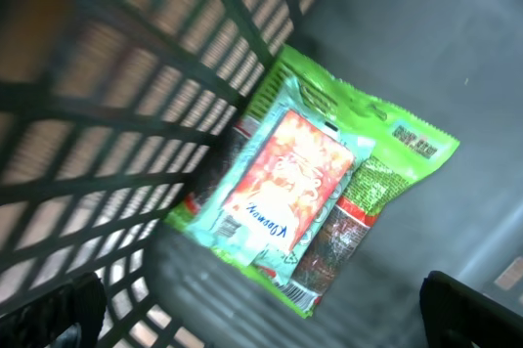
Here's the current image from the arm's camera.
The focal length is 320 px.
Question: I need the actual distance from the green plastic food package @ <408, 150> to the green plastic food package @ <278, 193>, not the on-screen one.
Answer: 100 mm

